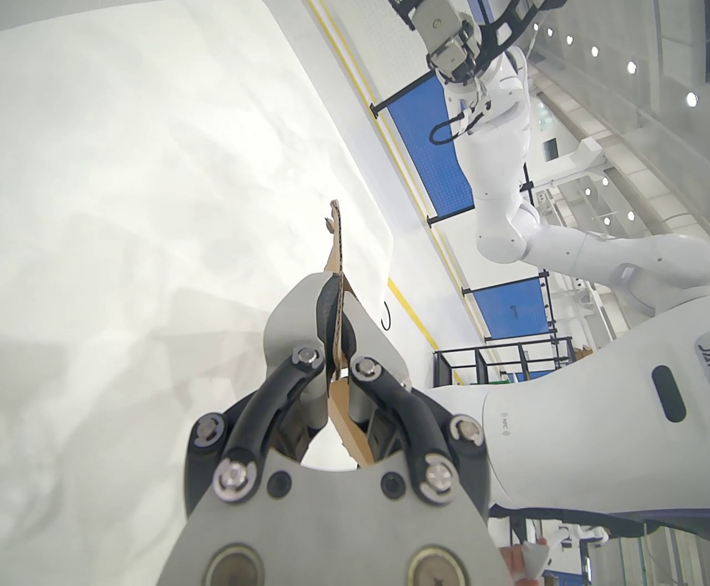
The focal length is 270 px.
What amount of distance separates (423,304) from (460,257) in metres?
1.47

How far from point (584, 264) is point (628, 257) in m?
0.07

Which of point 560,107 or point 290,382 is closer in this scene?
point 290,382

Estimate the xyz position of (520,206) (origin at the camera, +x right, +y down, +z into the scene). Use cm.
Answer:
(37.0, -18.7, 52.8)

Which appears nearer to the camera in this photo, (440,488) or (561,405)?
(440,488)

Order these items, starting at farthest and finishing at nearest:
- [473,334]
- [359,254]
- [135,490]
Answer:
1. [473,334]
2. [359,254]
3. [135,490]

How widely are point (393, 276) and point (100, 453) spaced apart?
6.991 ft

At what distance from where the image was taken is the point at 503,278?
3.58m

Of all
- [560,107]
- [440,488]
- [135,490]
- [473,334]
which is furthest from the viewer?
[560,107]

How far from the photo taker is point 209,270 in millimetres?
275

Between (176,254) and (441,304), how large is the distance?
3.10 meters

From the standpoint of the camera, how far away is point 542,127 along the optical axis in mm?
4707

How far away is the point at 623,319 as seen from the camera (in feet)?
12.86

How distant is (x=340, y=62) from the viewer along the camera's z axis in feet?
7.74

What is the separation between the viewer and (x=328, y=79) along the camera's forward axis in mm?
2094

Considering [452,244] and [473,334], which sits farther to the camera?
[473,334]

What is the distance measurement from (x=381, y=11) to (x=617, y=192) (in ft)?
15.81

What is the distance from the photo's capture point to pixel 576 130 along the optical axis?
4453mm

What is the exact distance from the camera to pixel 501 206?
1.623 ft

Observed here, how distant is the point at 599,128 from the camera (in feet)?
13.77

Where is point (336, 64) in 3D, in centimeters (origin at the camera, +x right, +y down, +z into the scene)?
(-2.7, -207.6, 227.9)

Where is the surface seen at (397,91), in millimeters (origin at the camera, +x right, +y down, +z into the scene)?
(579, -2053, 2573)

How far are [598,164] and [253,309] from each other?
6434 mm
